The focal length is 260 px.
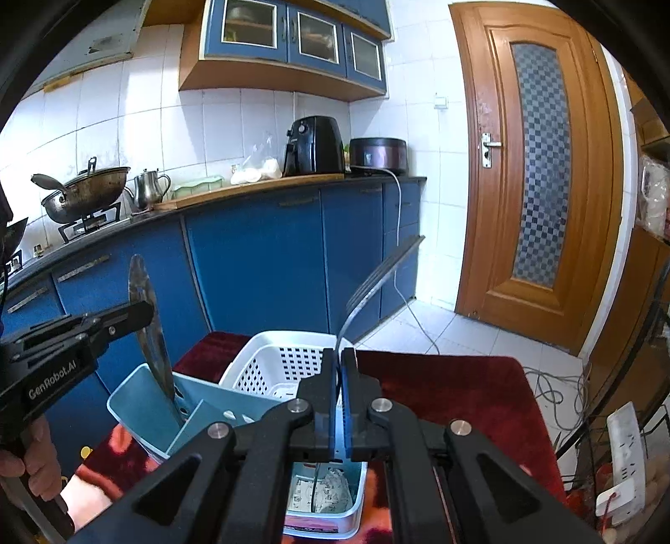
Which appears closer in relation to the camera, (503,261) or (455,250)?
(503,261)

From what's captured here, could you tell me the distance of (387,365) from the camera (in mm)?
361

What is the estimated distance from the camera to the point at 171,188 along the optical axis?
33.07 inches

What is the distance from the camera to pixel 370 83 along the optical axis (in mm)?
1075

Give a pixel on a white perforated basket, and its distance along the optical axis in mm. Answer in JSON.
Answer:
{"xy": [289, 355], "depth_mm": 307}

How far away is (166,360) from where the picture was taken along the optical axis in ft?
0.524

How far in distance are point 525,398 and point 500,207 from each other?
110.1cm

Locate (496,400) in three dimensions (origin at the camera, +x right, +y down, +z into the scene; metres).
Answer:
(0.215, 0.147, 0.270)

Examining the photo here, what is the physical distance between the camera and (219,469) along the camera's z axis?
2.04 inches

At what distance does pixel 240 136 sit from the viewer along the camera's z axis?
39.40 inches

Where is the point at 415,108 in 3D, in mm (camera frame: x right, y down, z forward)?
(454, -1040, 1142)

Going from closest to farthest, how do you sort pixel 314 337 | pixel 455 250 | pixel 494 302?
pixel 314 337 → pixel 494 302 → pixel 455 250

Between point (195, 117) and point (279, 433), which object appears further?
point (195, 117)

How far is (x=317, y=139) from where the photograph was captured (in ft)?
3.109

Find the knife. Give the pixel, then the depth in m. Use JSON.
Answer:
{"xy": [146, 326], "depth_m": 0.141}

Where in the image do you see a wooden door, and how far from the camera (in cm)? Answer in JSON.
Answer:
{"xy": [535, 167], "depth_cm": 83.2}

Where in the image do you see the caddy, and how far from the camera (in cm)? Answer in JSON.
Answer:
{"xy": [142, 402], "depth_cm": 15.8}

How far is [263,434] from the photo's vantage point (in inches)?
2.50

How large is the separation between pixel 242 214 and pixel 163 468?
690 millimetres

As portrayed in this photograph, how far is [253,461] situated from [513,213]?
1.365m

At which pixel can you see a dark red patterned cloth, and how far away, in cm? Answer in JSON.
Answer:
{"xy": [461, 398], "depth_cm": 28.9}

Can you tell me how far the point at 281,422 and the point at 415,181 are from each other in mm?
1409
